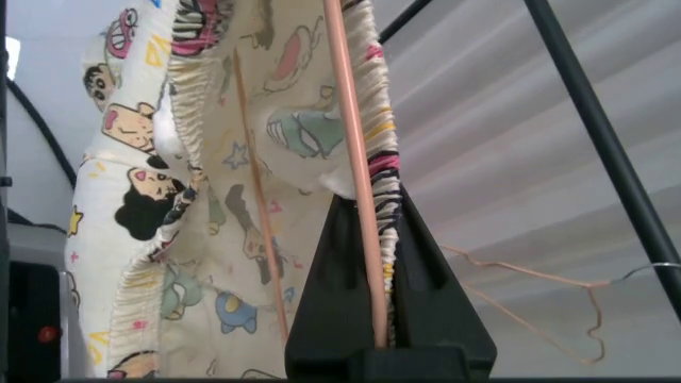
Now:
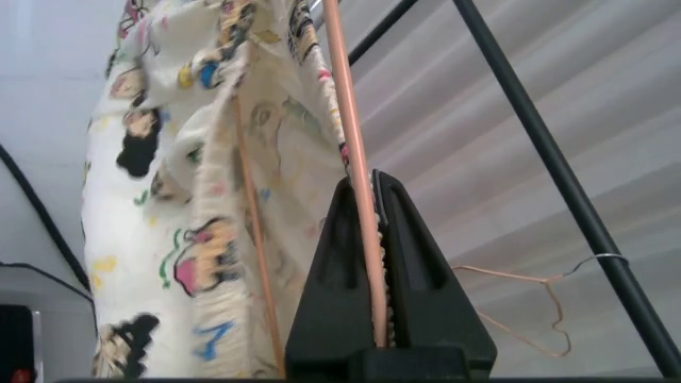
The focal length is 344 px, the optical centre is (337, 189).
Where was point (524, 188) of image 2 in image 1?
[566, 183]
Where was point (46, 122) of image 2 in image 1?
[77, 86]
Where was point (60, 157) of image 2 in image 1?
[90, 122]
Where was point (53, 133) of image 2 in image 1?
[84, 97]
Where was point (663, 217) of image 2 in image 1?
out of view
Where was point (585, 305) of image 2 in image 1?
[625, 313]
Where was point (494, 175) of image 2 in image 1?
[534, 166]
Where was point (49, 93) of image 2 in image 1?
[81, 56]
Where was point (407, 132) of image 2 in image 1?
[441, 115]
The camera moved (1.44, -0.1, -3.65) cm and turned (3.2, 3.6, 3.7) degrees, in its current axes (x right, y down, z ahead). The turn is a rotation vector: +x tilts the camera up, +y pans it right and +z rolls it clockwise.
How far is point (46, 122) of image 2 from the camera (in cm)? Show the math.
Same point in image 1: (77, 86)
Lens distortion: small
Corrected for the turn = (77, 86) rotated by (-3.2, -3.6, -3.7) degrees = (40, 120)
Shift in x = 40 - 46 = -6 px, too small to triangulate
Estimated depth ≈ 109.7 cm
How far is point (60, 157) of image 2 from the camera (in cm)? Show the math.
Same point in image 1: (90, 122)
Lens distortion: small
Corrected for the turn = (90, 122) rotated by (-3.2, -3.6, -3.7) degrees = (54, 156)
Shift in x = 54 - 60 = -6 px, too small to triangulate
Estimated depth ≈ 107.8 cm
